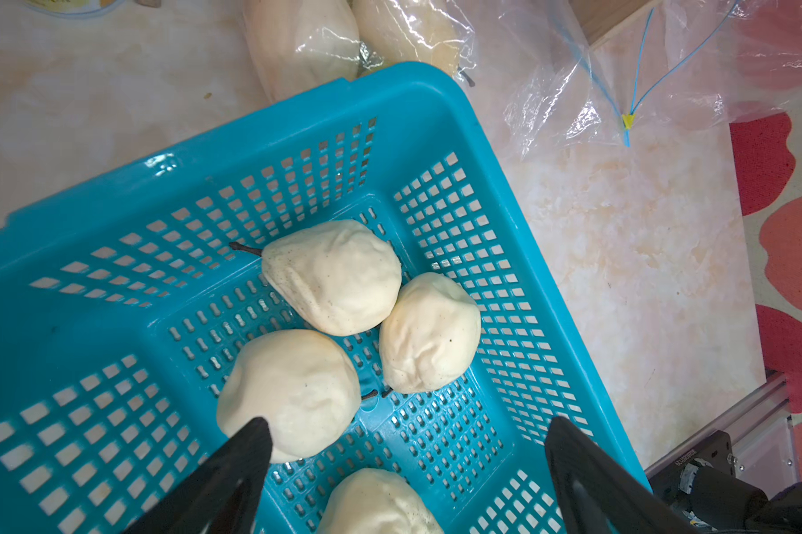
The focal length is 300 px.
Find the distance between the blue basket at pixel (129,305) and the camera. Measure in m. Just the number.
0.172
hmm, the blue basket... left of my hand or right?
left
